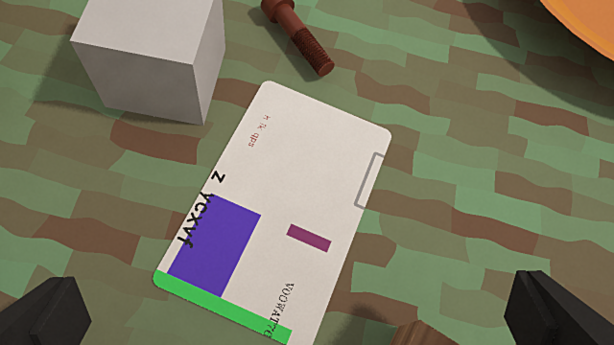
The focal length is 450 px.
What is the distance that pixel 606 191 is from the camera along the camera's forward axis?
174 millimetres

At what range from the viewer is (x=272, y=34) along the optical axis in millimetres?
186

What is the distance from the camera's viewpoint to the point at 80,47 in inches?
5.24

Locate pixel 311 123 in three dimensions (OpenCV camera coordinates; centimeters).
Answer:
(0.2, -1.9, 17.0)

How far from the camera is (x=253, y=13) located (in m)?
0.189

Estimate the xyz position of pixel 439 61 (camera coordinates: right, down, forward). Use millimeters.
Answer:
(56, -47, 191)

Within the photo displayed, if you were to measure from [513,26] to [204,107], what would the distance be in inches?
5.67

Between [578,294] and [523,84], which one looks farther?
[523,84]

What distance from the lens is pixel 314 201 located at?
0.157 meters

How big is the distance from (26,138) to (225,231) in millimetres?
77

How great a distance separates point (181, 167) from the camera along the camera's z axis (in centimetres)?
15.7

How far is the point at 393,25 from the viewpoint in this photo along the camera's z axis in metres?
0.196

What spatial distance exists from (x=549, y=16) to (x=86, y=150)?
0.207 meters

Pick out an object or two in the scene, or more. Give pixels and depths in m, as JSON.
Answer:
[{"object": "card", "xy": [277, 216], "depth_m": 0.153}, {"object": "block", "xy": [153, 55], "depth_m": 0.132}, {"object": "bolt", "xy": [298, 34], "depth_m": 0.176}]

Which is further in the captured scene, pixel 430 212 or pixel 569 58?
pixel 569 58

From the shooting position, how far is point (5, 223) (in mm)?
143

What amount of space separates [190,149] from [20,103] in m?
0.062

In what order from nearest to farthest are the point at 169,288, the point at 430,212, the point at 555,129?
the point at 169,288 → the point at 430,212 → the point at 555,129
